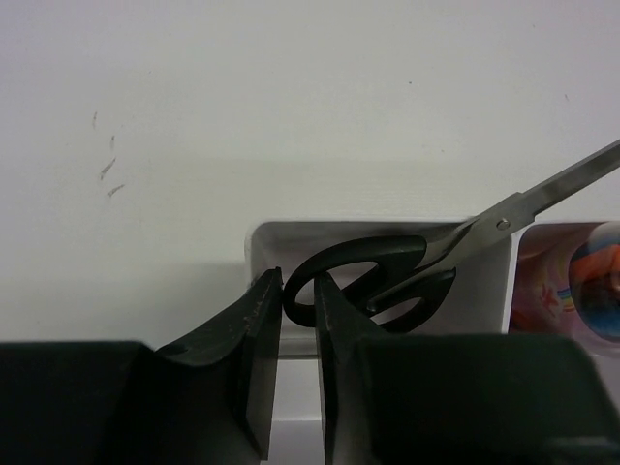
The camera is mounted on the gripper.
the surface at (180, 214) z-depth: 10.3 in.
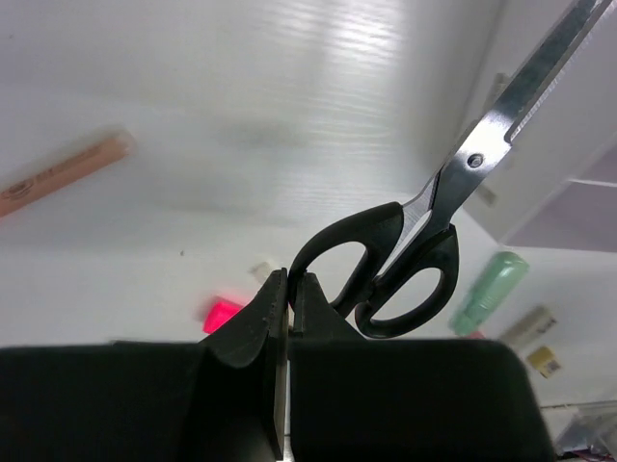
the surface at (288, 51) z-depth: 7.5 in.
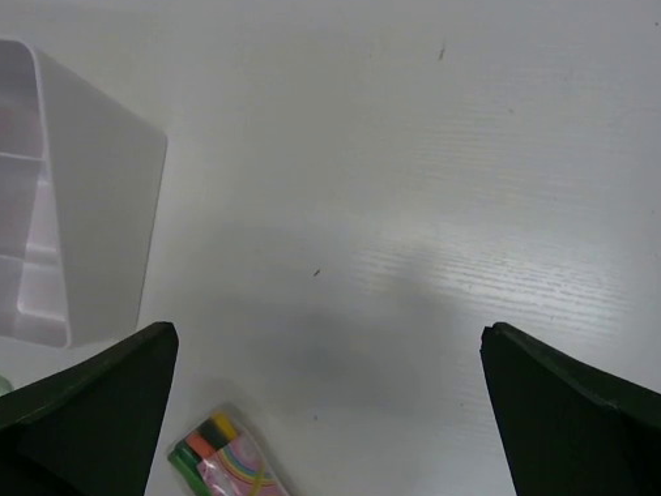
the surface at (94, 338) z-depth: 11.8 in.
